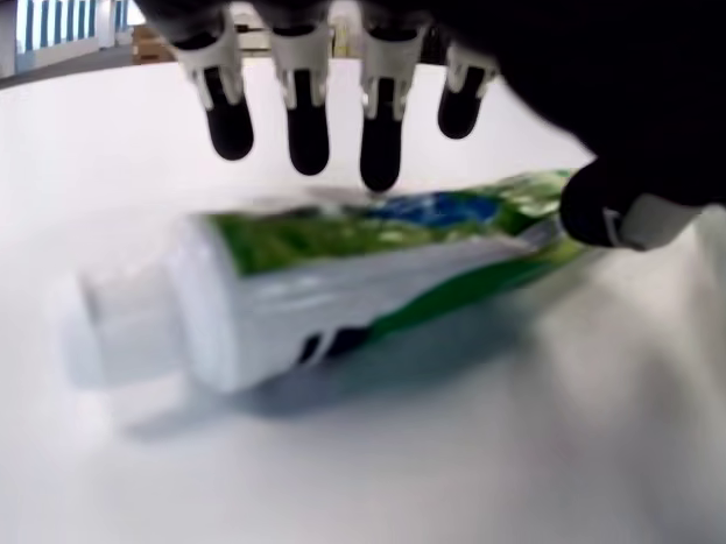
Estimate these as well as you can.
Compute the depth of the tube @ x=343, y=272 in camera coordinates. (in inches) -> 2.6 inches
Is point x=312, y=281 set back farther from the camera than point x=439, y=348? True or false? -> false
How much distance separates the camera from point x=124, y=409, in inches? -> 2.6 inches
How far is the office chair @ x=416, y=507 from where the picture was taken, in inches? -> no office chair visible
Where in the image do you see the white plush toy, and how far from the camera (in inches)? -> not in the image
